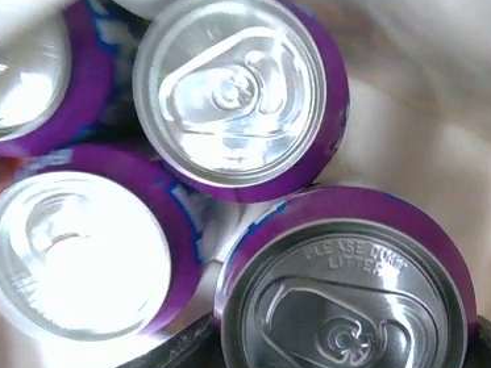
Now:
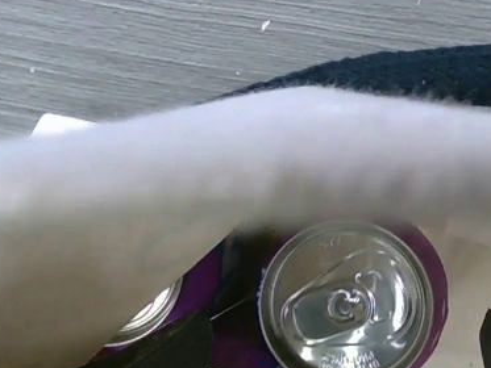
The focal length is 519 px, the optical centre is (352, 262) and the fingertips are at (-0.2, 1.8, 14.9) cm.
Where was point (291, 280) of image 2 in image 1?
[174, 54]
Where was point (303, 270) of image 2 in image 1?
[189, 46]
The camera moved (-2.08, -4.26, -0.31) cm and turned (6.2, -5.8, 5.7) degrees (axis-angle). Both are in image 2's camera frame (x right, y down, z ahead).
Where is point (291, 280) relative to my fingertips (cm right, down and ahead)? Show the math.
Same point in image 1: (174, 54)
Lens distortion: small
Without the rotation = (174, 54) rotated by (-6.2, 5.8, -5.7) degrees = (220, 136)
Disparity in y = 136 - 280 = -144 px
Pixels from centre = 136 - 262 = -126 px
Depth = (focal length * move down - pixels from centre * move ahead) / disparity = (519 * (-4.26) - (-126) * (-0.31)) / (-144) = (-2210.94 - 39.06) / (-144) = -2250 / (-144) = 15.6 cm
Right of the camera = (x - centre x) * depth / focal length = (291 - 352) * 15.6 / 519 = -1.8 cm
Down from the camera = (y - centre y) * depth / focal length = (280 - 262) * 15.6 / 519 = 0.5 cm
From the fingertips = (right, down, depth) - fingertips = (-1.8, 0.5, 15.6) - (-0.2, 1.8, 14.9) = (-1.6, -1.3, 0.7) cm
Between the fingers? maybe
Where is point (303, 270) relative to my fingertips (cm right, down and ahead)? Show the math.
Same point in image 1: (189, 46)
Lens distortion: small
Without the rotation = (189, 46) rotated by (-6.2, 5.8, -5.7) degrees = (233, 127)
Disparity in y = 127 - 270 = -143 px
Pixels from centre = 127 - 262 = -135 px
Depth = (focal length * move down - pixels from centre * move ahead) / disparity = (519 * (-4.26) - (-135) * (-0.31)) / (-143) = (-2210.94 - 41.85) / (-143) = -2252.79 / (-143) = 15.8 cm
Right of the camera = (x - centre x) * depth / focal length = (303 - 352) * 15.8 / 519 = -1.5 cm
Down from the camera = (y - centre y) * depth / focal length = (270 - 262) * 15.8 / 519 = 0.2 cm
From the fingertips = (right, down, depth) - fingertips = (-1.5, 0.2, 15.8) - (-0.2, 1.8, 14.9) = (-1.3, -1.6, 0.9) cm
Between the fingers? no
